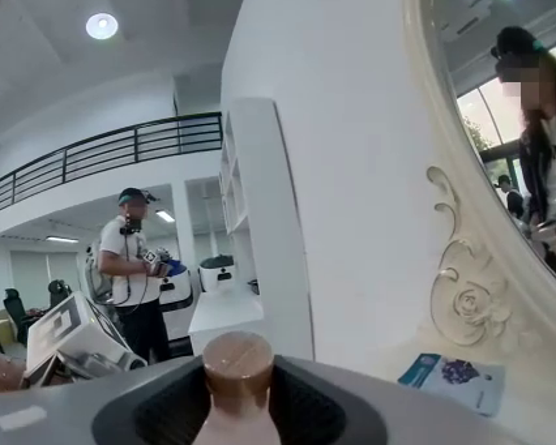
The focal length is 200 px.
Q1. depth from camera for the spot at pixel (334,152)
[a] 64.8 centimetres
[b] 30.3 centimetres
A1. a

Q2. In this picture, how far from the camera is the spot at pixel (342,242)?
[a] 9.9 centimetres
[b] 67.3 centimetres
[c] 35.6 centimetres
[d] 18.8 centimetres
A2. b

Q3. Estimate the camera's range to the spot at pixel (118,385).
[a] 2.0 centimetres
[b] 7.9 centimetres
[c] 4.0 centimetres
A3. c

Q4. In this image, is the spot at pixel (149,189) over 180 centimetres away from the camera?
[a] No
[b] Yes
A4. b

